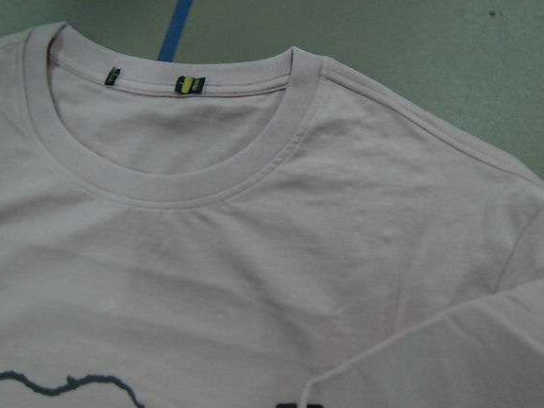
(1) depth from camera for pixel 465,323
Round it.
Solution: 8 in
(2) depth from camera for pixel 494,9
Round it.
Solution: 10 in
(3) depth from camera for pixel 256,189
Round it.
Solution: 9 in
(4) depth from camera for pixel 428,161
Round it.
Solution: 9 in
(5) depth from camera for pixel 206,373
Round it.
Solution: 8 in
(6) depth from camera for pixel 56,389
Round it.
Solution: 8 in
